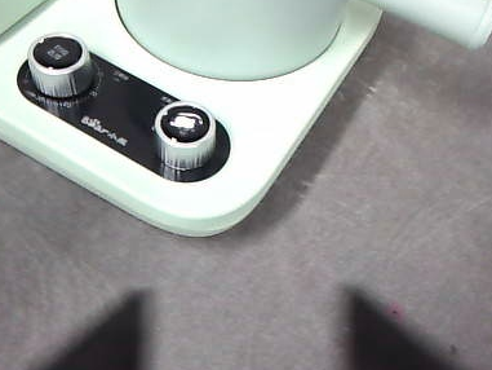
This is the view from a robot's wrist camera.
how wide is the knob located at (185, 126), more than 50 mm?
no
